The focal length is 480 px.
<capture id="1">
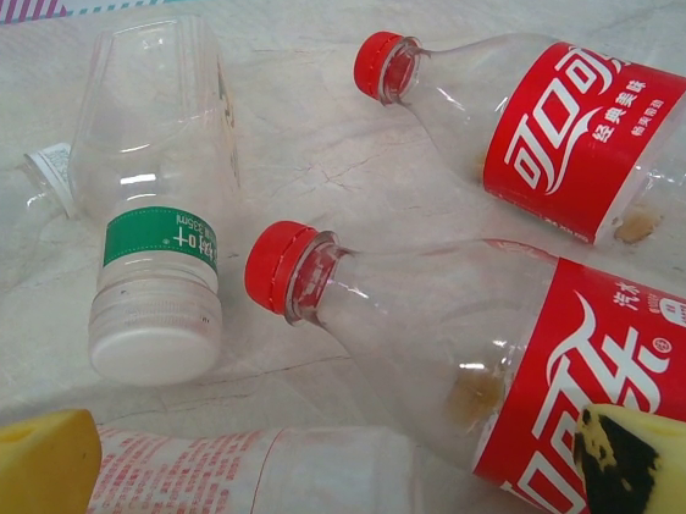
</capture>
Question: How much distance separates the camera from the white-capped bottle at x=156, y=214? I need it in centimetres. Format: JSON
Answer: {"answer_cm": 16.0}

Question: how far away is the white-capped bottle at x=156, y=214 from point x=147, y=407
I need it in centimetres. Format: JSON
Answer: {"answer_cm": 6.8}

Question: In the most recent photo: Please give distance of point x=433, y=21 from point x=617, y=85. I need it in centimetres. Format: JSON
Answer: {"answer_cm": 18.5}

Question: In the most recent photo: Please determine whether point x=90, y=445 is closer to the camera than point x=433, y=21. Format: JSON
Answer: {"answer": true}

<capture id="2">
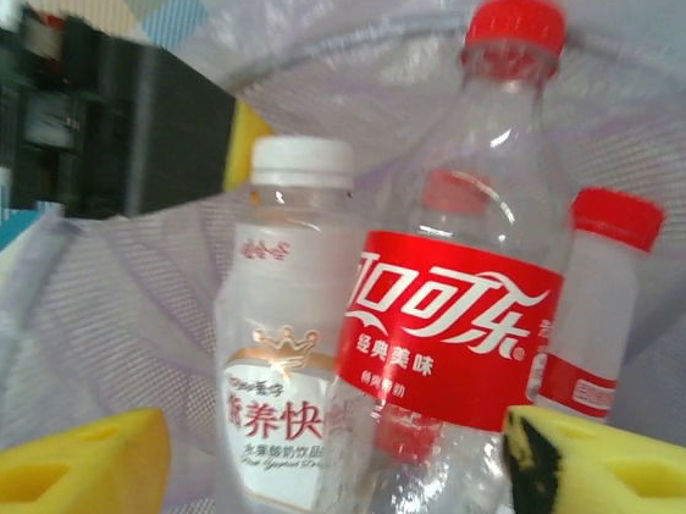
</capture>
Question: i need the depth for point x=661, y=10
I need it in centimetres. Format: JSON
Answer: {"answer_cm": 14.3}

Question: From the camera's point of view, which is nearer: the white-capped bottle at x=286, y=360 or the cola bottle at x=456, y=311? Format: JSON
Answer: {"answer": "cola bottle"}

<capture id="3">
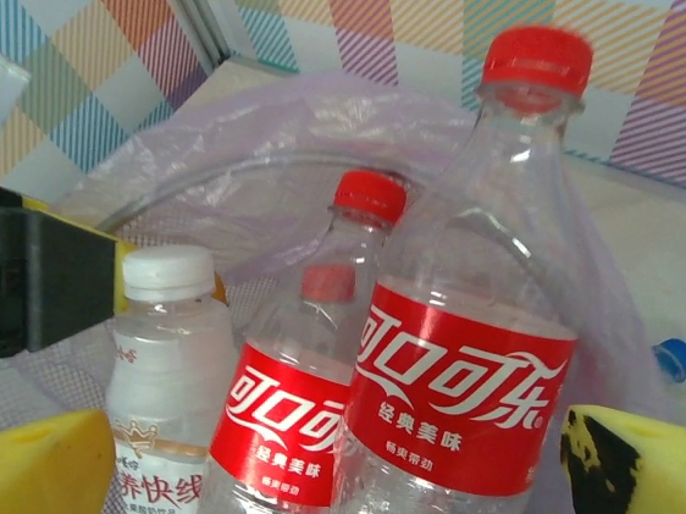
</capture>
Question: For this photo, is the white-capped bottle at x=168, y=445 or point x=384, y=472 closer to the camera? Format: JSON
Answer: {"answer": "point x=384, y=472"}

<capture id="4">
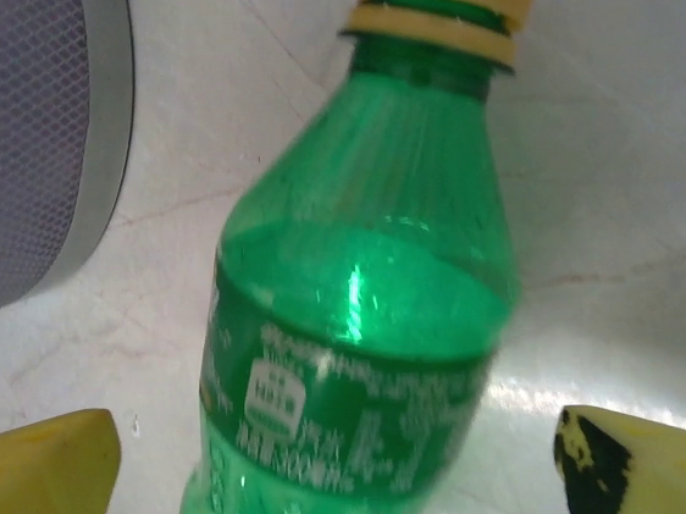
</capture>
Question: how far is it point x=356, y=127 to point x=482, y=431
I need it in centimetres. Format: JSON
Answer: {"answer_cm": 9.3}

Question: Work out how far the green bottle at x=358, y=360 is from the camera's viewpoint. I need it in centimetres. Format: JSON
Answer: {"answer_cm": 7.5}

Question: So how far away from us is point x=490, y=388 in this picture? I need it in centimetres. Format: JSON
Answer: {"answer_cm": 12.8}

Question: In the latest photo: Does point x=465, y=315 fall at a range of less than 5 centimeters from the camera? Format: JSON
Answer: {"answer": false}

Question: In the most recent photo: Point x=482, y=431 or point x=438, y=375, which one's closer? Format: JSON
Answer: {"answer": "point x=438, y=375"}

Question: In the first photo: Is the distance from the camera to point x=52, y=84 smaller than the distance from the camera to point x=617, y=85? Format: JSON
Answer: {"answer": false}

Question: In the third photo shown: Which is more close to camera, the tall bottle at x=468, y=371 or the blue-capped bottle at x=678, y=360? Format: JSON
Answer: {"answer": "tall bottle"}

